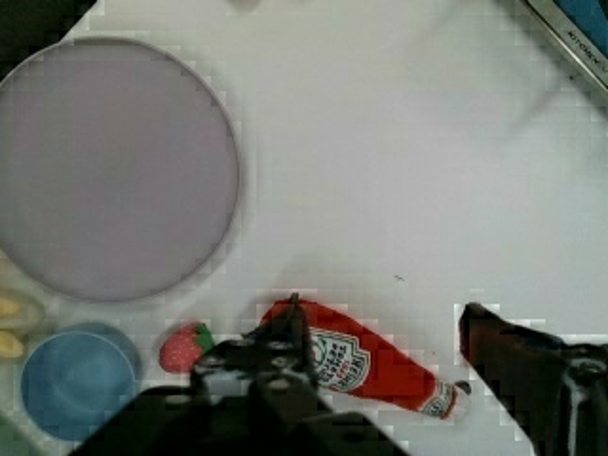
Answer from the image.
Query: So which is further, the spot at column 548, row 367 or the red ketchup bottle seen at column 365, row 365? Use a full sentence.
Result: Between the spot at column 548, row 367 and the red ketchup bottle seen at column 365, row 365, the more distant from the lens is the red ketchup bottle seen at column 365, row 365.
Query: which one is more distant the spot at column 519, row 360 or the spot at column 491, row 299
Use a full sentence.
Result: Between the spot at column 519, row 360 and the spot at column 491, row 299, the one lying at greater depth is the spot at column 491, row 299.
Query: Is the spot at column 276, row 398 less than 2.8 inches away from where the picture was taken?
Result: no
